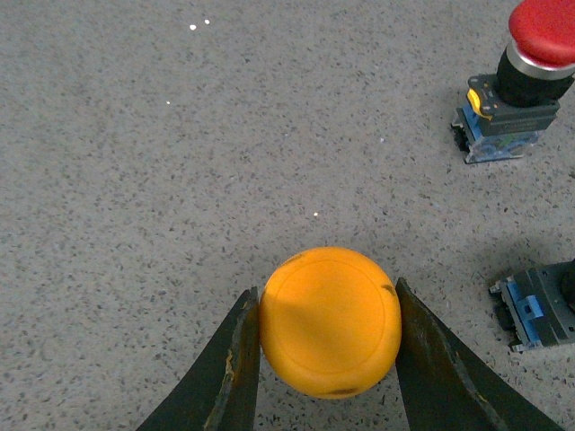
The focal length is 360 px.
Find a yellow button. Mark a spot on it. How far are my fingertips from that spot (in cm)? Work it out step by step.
Where the fingertips would meet: pixel (318, 296), depth ≈ 10.2 cm
Yellow button: pixel (330, 316), depth ≈ 8.7 cm
Forward = object depth - fingertip depth = 8.7 - 10.2 = -1.5 cm
Right of the fingertips ≈ 0.2 cm
Down from the fingertips ≈ 0.2 cm
Straight-line distance = √(forward² + right² + down²) = √((-1.5)² + 0.2² + 0.2²) = 1.5 cm
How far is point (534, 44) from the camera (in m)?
0.143
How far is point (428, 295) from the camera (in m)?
0.173
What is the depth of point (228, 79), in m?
0.249
